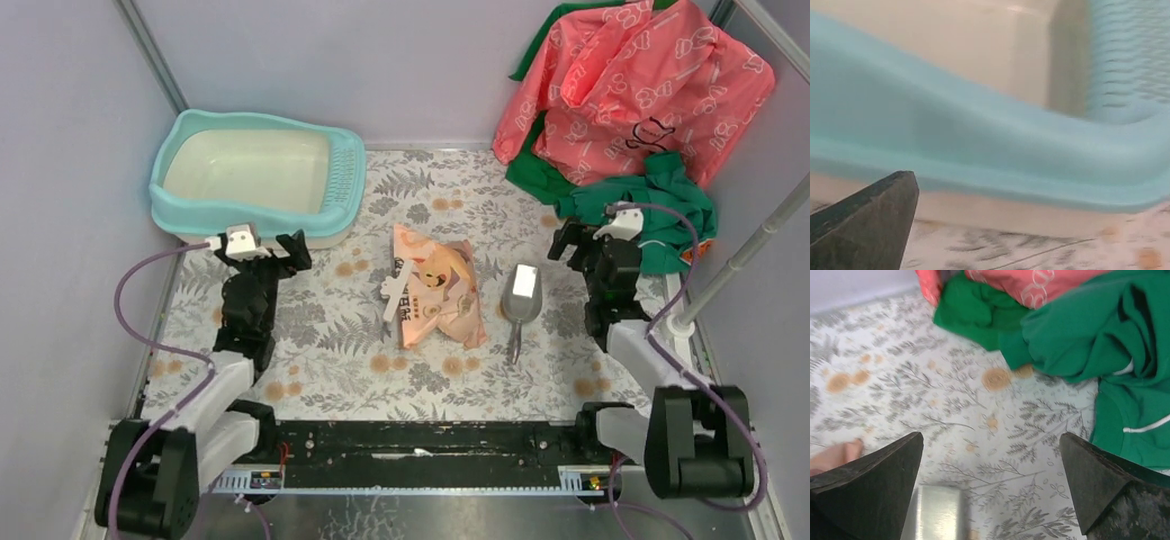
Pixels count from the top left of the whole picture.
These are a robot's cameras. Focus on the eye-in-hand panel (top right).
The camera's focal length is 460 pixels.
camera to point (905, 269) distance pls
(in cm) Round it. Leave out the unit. 32
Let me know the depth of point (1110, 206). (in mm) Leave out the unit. 261
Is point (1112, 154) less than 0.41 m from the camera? Yep
